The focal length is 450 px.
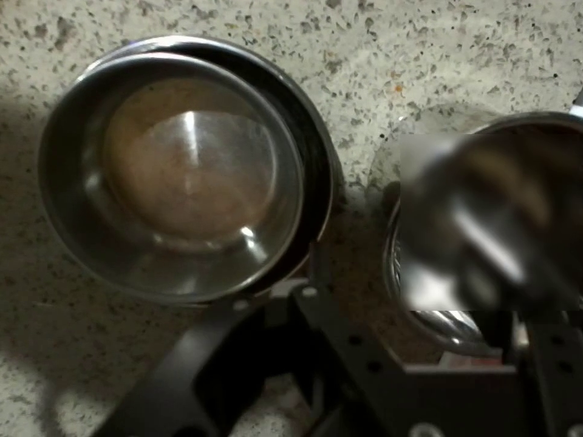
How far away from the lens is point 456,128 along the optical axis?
228 millimetres

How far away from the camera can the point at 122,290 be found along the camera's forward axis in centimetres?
20.2

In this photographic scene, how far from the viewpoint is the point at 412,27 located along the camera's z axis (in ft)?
0.687

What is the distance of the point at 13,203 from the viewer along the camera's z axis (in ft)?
0.774

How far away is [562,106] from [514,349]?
17.4cm

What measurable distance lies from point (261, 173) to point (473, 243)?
11.3 centimetres

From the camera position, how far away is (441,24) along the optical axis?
20.9 cm

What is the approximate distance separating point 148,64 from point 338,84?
8.9cm

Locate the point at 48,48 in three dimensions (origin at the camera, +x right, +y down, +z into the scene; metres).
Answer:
(-0.110, -0.077, 0.208)

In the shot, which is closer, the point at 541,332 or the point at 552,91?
the point at 541,332

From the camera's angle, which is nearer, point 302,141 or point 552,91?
point 302,141

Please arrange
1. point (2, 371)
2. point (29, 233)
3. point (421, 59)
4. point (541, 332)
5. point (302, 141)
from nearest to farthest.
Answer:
1. point (541, 332)
2. point (302, 141)
3. point (421, 59)
4. point (29, 233)
5. point (2, 371)

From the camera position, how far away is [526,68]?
0.716ft

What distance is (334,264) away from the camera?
0.255 m

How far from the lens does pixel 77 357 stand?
274mm

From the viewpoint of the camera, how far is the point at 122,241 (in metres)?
0.225

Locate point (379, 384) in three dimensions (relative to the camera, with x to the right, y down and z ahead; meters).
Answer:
(0.016, 0.031, 0.081)

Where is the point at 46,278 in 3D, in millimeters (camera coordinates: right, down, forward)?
(-135, 33, 253)

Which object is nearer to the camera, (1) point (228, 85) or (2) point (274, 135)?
(1) point (228, 85)

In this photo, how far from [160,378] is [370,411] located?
0.044 metres

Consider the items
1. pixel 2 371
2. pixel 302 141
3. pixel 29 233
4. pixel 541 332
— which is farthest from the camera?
pixel 2 371

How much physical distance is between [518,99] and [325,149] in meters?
0.108
